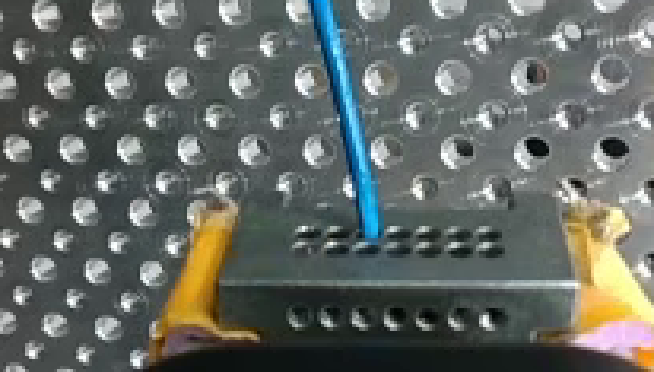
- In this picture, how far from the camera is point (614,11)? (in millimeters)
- 226 millimeters, roughly.
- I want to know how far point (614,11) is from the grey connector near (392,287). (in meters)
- Best guess: 0.141 meters.
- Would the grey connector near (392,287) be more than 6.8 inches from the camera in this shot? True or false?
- False.
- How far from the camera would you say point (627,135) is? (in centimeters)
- The camera is 23.4 centimeters from point (627,135).
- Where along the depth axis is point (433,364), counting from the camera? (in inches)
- Its depth is about 3.4 inches.
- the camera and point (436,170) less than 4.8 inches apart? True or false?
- False.
